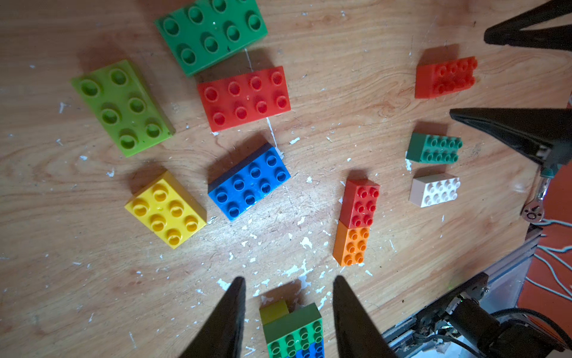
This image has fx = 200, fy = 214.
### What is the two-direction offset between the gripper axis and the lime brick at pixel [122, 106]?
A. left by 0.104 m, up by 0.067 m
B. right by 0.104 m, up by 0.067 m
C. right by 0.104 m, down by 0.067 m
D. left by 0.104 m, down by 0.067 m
A.

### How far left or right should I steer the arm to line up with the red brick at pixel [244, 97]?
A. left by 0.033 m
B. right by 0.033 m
A.

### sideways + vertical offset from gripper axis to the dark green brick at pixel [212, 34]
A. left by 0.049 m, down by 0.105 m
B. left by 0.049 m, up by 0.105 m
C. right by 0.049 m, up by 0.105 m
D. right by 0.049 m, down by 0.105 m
B.

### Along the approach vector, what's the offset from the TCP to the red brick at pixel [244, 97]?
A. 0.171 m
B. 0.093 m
B.

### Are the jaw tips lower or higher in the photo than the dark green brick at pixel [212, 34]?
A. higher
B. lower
B.

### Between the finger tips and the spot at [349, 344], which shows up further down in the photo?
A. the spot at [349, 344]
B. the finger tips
A.

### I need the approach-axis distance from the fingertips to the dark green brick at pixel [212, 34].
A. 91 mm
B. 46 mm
A.

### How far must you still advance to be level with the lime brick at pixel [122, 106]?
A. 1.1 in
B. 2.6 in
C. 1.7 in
B.

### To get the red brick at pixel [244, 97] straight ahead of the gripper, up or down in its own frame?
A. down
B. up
B.

